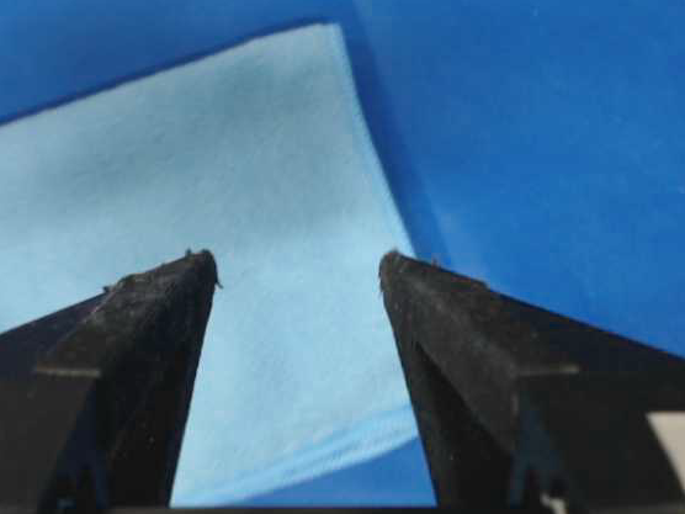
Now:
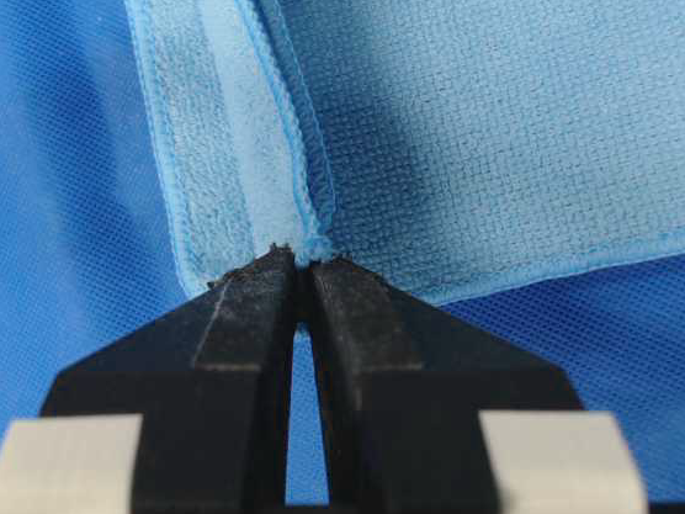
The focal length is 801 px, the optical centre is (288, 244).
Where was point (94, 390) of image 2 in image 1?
on the gripper
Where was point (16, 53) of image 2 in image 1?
out of view
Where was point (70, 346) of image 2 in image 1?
out of view
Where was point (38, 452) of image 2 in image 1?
out of view
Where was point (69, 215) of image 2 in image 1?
out of view
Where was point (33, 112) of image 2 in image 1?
out of view
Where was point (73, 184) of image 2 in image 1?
out of view
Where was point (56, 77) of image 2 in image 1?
out of view
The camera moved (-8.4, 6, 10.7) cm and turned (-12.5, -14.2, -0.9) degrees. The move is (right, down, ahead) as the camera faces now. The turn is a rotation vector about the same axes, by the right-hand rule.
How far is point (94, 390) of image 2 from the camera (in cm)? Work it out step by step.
Match in image 1: it moves with the camera, so can't triangulate
Estimated depth ≈ 8.2 cm
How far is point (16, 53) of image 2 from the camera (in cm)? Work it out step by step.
Match in image 1: out of view, so can't triangulate
Estimated depth ≈ 20.2 cm
